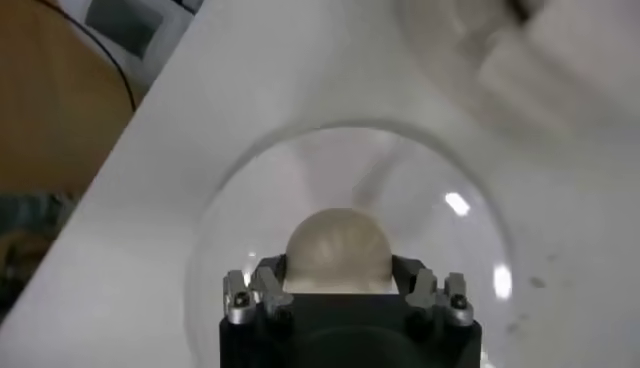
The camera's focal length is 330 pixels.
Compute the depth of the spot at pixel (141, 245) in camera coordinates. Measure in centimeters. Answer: It's 31.9 centimeters away.
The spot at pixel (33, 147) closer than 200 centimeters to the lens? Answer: Yes
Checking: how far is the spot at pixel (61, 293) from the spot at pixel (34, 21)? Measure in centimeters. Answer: About 114.2 centimeters, straight-line.
